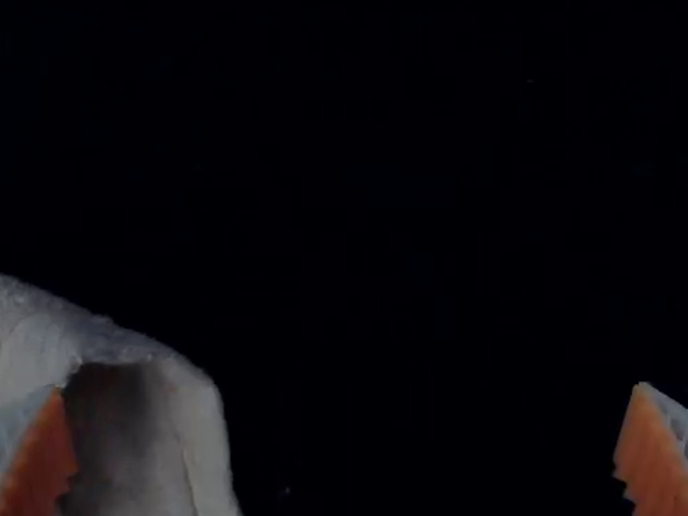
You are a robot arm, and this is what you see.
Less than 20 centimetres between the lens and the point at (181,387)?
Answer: yes
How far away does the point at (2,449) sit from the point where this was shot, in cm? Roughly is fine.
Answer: 9 centimetres
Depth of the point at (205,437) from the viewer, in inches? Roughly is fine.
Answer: 6 inches
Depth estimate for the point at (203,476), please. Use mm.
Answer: 149 millimetres
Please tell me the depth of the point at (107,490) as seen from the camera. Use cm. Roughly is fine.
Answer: 15 centimetres
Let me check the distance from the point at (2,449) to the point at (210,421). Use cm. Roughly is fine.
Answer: 6 centimetres
